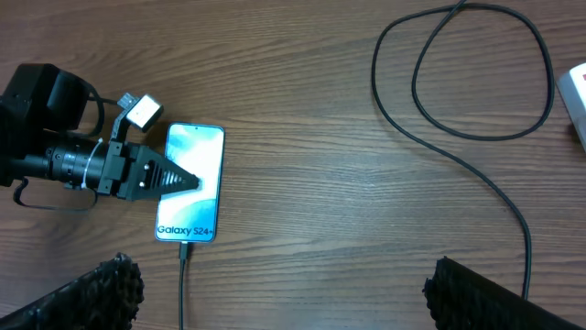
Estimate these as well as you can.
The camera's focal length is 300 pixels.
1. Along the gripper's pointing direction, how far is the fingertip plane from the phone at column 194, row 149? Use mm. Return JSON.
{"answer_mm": 313}
